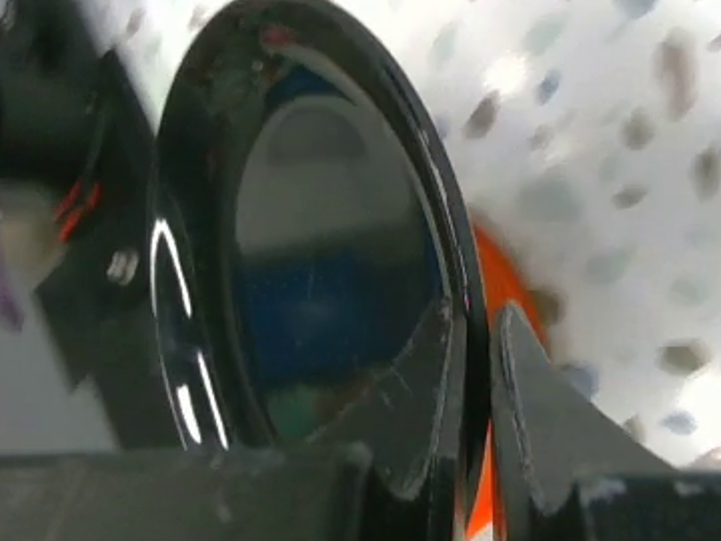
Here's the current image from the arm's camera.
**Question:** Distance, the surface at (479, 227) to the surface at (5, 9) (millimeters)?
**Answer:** 343

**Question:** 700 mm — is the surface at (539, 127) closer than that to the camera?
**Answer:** Yes.

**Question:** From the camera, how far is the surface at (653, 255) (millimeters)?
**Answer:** 286

